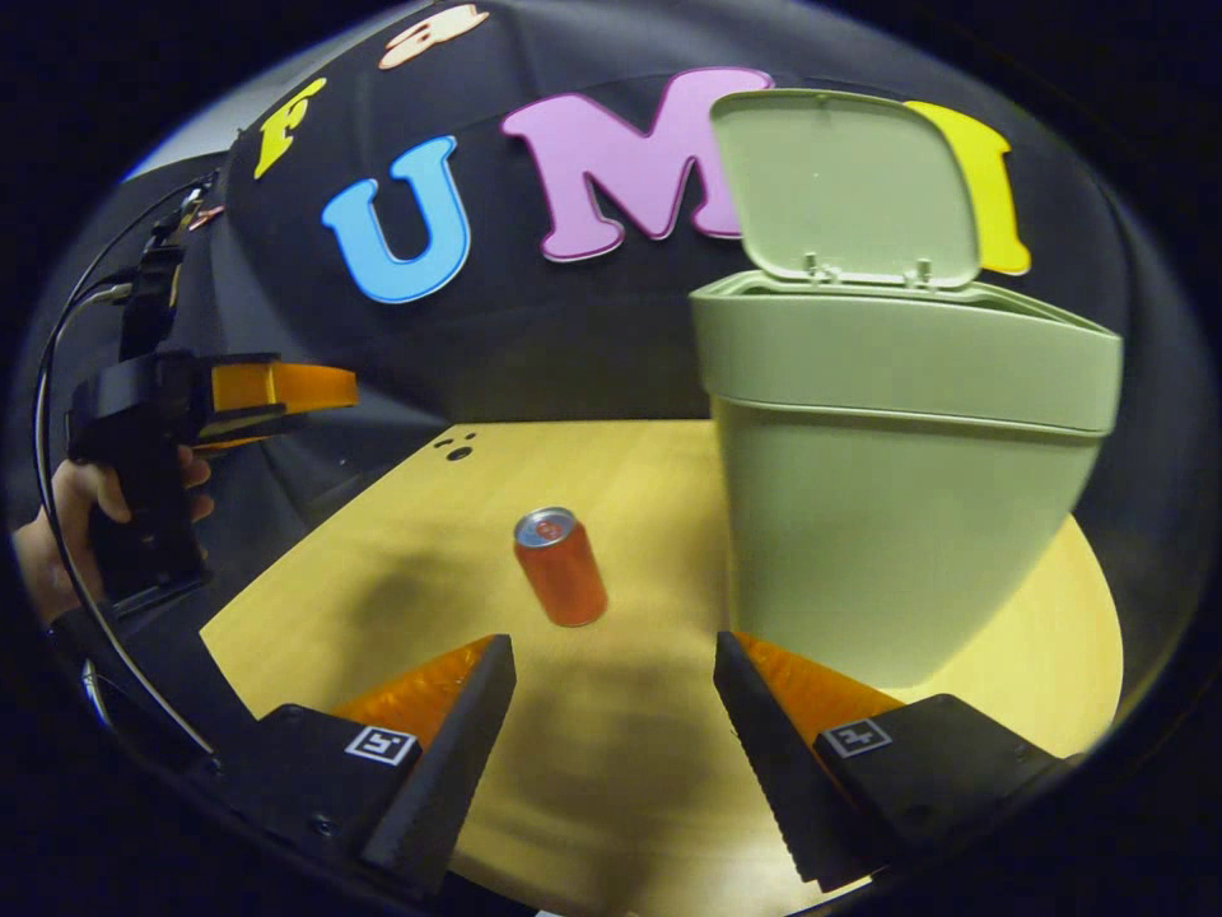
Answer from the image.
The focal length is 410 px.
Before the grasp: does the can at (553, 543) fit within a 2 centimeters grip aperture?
No.
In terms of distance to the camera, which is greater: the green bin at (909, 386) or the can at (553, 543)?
can
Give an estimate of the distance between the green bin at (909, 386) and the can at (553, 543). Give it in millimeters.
260
